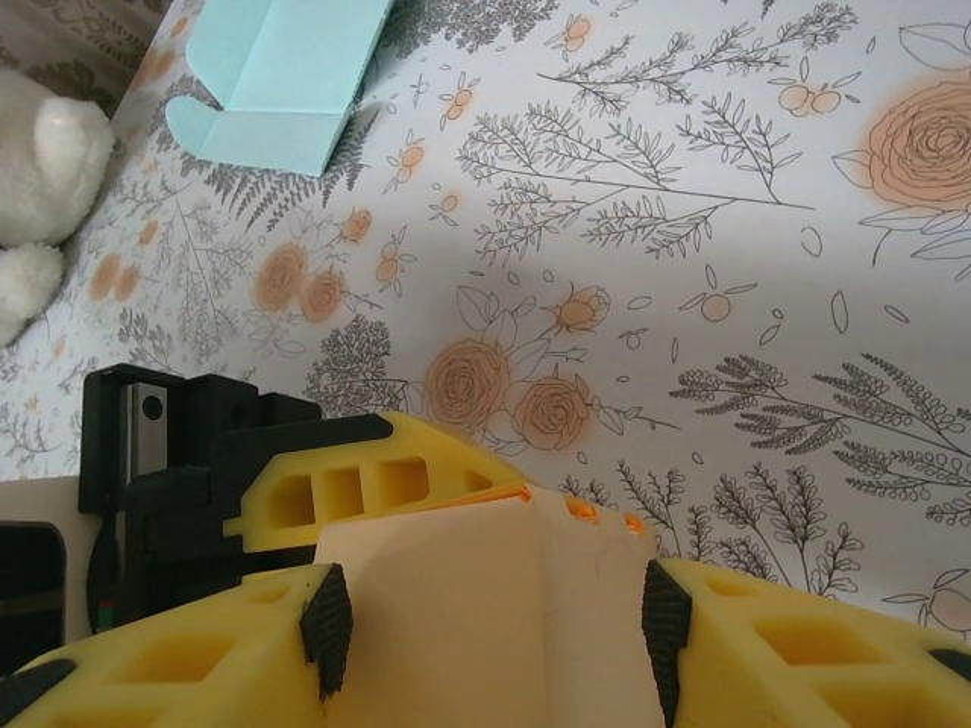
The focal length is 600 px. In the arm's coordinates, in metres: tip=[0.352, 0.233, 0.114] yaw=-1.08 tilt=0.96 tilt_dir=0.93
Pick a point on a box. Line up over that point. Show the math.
Box: pixel (486, 607)
Spot straight below the gripper: (497, 589)
Gap right in the image ≈ -0.001 m
Gap up in the image ≈ -0.003 m
Image right, in the arm's axes = (cos(yaw), sin(yaw)) = (cos(-1.08), sin(-1.08)) = (0.471, -0.882)
Image up, in the arm's axes = (-sin(yaw), cos(yaw)) = (0.882, 0.471)
Move = gap right × image right + gap up × image up = -0.001 × (0.471, -0.882) + (-0.003) × (0.882, 0.471) = (-0.003, -0.001) m
Target = tip + move = (0.352, 0.233) + (-0.003, -0.001) = (0.349, 0.232) m
Length of the move = √((-0.003)² + (-0.001)²) = 0.003 m
Lined up before moving (within 0.02 m)? 0.003 < 0.02, so yes
